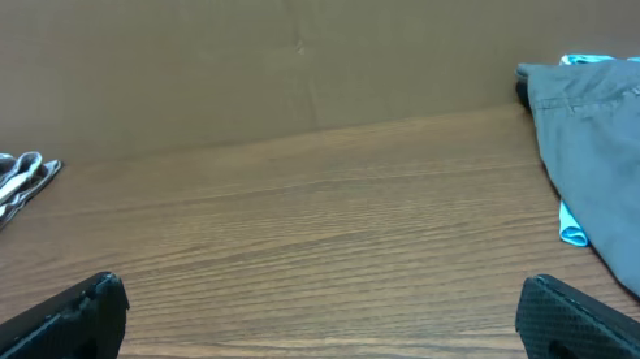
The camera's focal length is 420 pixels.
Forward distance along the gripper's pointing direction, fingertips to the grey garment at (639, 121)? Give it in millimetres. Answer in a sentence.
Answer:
The fingertips would draw level with the grey garment at (639, 121) after a forward move of 302 millimetres.
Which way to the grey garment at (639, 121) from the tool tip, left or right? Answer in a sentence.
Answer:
The side of the gripper that the grey garment at (639, 121) is on is the right.
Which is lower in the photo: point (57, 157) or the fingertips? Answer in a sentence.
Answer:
The fingertips are lower in the photo.
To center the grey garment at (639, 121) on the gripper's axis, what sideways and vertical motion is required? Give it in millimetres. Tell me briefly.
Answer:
Move 302 millimetres to the right and 77 millimetres down.
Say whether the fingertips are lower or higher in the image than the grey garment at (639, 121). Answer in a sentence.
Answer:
In the image, the fingertips appear lower than the grey garment at (639, 121).
